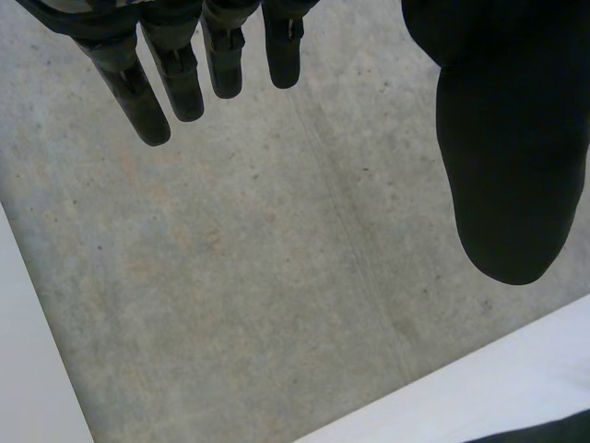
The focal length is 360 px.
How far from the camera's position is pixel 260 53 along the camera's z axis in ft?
2.293

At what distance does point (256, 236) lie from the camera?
0.678 m

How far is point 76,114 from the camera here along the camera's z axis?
25.32 inches

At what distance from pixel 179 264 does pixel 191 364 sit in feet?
0.594

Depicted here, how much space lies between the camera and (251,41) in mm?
700

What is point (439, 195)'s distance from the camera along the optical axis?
735mm

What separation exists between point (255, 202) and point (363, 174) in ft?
0.719

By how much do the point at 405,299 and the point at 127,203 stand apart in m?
0.554

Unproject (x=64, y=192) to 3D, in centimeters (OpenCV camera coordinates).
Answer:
(-40.7, -5.7, 63.4)

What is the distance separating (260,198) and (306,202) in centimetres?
8.8

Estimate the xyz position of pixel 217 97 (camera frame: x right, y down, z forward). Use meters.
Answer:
(-0.148, -0.239, 0.680)

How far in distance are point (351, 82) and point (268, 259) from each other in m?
0.388

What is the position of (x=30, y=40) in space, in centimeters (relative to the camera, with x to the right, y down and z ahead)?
(-47.2, -32.8, 63.9)

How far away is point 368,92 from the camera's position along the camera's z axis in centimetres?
72.6

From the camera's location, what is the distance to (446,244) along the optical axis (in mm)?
732

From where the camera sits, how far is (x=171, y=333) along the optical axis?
0.648 m

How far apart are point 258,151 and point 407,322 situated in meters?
0.441

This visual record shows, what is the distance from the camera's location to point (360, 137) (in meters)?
0.718
